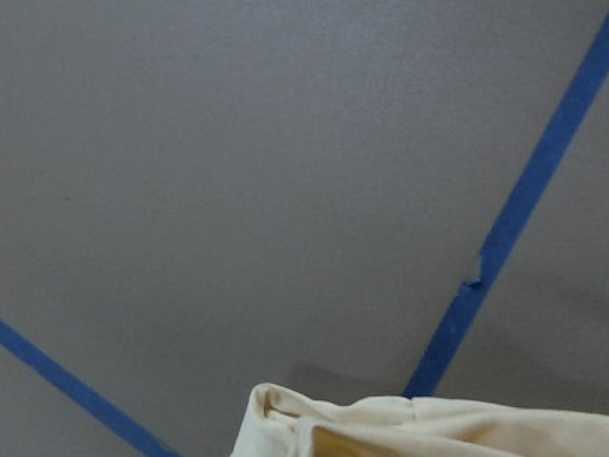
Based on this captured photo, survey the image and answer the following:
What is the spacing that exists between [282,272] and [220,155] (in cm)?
5.9

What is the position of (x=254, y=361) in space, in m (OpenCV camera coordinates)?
(-0.020, 0.054, 0.261)

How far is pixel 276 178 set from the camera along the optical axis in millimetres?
267

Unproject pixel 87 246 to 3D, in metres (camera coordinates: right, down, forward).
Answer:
(-0.100, 0.009, 0.303)

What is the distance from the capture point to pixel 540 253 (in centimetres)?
22.1

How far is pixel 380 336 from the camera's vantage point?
0.789ft

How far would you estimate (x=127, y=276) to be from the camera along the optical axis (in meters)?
0.292

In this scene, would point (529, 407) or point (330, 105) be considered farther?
point (330, 105)

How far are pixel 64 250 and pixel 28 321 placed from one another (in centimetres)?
3.9

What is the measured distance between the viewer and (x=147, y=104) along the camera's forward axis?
29.7 centimetres

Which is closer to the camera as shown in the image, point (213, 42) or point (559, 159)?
point (559, 159)

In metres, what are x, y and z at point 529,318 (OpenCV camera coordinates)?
(0.080, 0.032, 0.220)

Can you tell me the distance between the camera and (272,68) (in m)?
0.273

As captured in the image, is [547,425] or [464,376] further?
[464,376]

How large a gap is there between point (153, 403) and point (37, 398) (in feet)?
0.217

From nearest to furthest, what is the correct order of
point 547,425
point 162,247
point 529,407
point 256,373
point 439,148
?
1. point 547,425
2. point 529,407
3. point 439,148
4. point 256,373
5. point 162,247

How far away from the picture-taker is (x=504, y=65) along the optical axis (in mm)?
233

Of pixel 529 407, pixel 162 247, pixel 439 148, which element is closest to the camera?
pixel 529 407

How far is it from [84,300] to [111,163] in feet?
0.211

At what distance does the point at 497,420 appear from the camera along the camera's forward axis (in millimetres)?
198

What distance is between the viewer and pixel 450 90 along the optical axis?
0.240 m

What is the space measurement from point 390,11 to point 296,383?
0.496 ft

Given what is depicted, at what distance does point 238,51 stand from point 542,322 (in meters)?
0.168
